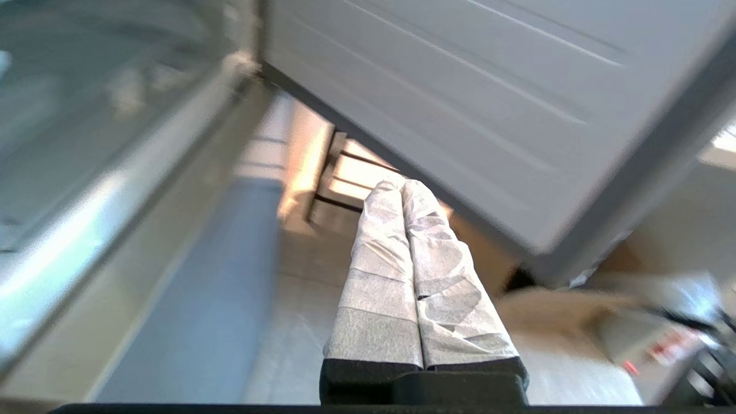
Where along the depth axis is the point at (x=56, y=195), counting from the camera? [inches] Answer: Depth: 12.2 in.
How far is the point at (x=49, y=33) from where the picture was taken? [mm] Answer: The point at (x=49, y=33) sits about 289 mm away.
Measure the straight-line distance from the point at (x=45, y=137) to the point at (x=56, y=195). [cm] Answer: 4.8 cm
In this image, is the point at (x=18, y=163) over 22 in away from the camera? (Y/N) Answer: N
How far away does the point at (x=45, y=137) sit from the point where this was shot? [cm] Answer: It's roughly 29.4 cm from the lens.
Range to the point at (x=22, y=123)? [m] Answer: It's about 0.272 m away.
